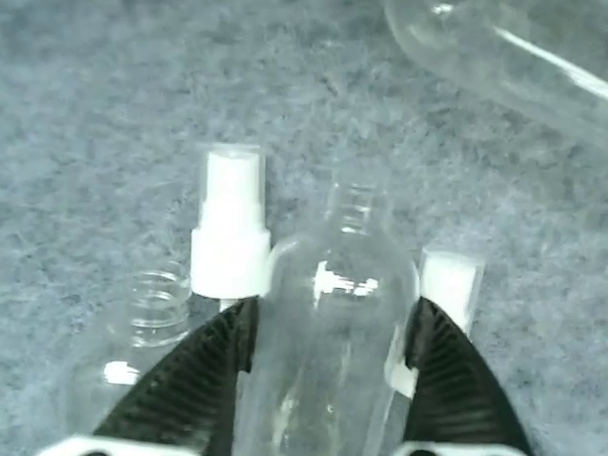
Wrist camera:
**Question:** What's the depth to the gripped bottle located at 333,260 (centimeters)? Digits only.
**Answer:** 12.4

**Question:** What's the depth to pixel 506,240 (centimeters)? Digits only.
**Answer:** 12.8

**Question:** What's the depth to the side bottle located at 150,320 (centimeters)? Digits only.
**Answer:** 14.9

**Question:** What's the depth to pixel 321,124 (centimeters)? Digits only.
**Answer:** 12.8

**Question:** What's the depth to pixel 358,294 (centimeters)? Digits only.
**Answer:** 12.5

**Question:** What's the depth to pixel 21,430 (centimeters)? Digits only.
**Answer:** 16.6

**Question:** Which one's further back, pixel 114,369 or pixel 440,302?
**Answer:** pixel 114,369

